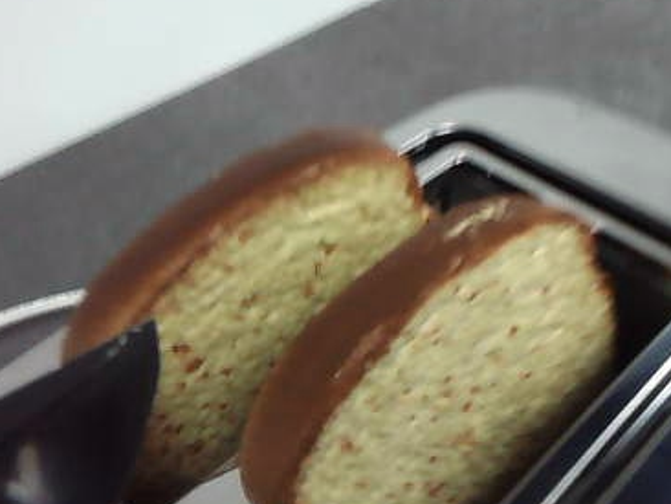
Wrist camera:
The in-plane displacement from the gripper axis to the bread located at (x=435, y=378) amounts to 0.002 metres to the left and 0.035 metres down.
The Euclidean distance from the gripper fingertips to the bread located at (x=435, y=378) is 0.055 metres.
